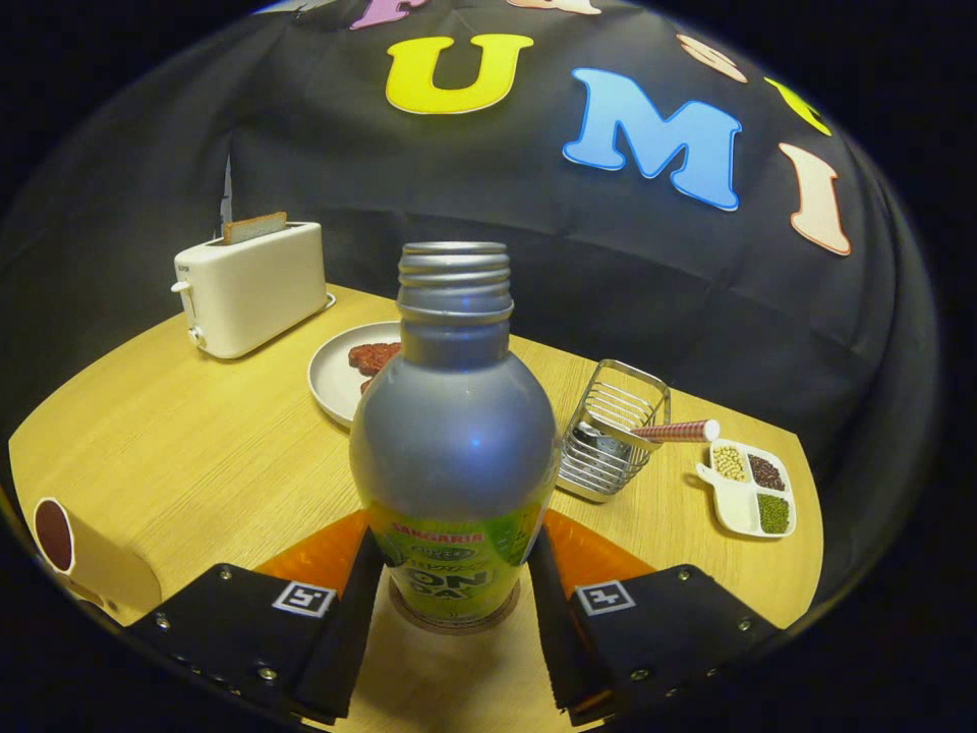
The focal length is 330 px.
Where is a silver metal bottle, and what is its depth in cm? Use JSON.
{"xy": [452, 428], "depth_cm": 7.4}
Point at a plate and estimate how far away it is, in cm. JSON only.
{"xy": [340, 382], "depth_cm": 35.2}
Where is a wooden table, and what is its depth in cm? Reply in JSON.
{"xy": [208, 448], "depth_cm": 25.7}
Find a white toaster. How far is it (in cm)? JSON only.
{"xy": [253, 287], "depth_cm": 35.8}
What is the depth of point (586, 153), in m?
0.376
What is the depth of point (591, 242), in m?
0.461
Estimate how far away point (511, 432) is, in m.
0.077
